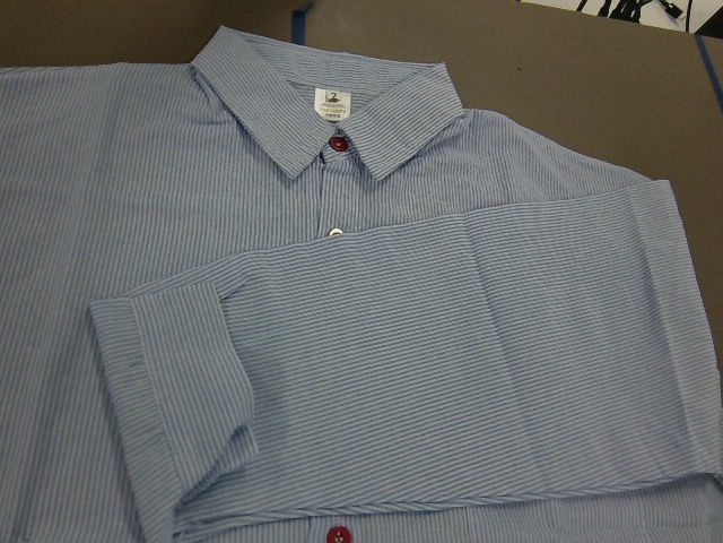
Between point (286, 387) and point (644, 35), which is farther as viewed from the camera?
point (644, 35)

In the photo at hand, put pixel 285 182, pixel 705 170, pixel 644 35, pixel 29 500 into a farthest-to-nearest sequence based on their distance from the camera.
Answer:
1. pixel 644 35
2. pixel 705 170
3. pixel 285 182
4. pixel 29 500

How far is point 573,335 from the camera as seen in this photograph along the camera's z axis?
346 mm

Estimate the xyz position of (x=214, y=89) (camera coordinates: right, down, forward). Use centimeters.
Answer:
(-9.8, -11.9, 34.5)

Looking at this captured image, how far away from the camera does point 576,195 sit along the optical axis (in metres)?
0.40

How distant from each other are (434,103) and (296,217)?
14.1cm

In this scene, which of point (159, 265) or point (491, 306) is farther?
point (491, 306)

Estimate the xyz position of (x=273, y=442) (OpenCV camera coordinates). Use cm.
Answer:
(-4.6, 9.0, 27.2)

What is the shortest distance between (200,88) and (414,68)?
0.16 m

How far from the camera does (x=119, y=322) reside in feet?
0.90

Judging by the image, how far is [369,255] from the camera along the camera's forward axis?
12.96 inches

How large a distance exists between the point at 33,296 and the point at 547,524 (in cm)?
30.3

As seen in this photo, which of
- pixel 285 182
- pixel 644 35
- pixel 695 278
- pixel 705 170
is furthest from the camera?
pixel 644 35

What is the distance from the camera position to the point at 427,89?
387 mm

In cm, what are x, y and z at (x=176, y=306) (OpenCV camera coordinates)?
(-10.2, 2.0, 28.5)

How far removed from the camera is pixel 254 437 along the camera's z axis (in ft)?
0.89

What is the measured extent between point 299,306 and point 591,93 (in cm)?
32.4

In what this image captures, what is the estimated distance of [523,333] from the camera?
13.27 inches

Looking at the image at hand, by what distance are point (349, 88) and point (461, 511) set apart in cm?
28.5

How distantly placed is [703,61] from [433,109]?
324mm

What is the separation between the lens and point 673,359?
360mm

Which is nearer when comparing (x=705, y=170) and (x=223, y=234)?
(x=223, y=234)

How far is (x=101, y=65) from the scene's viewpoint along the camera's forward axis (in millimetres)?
331
